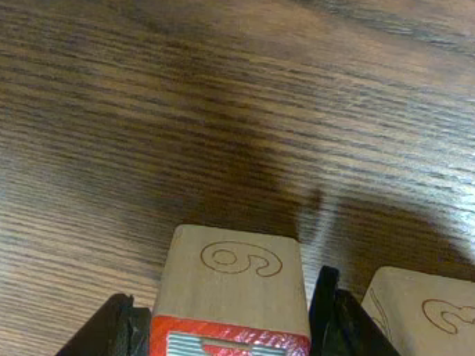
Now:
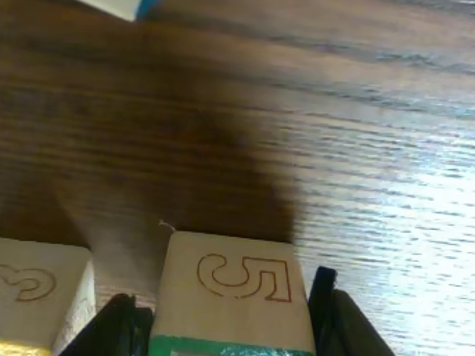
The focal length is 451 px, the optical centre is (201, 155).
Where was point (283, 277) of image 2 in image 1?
moved
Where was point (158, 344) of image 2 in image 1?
moved
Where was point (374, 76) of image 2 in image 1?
out of view
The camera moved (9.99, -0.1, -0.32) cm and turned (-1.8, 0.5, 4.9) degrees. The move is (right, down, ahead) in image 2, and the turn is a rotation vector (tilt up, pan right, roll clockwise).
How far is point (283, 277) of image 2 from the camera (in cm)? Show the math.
Same point in image 1: it moved, so can't triangulate
Depth by eye ~ 9.5 cm
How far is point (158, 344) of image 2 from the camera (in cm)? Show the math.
Same point in image 1: it moved, so can't triangulate
Depth by eye ~ 8.0 cm
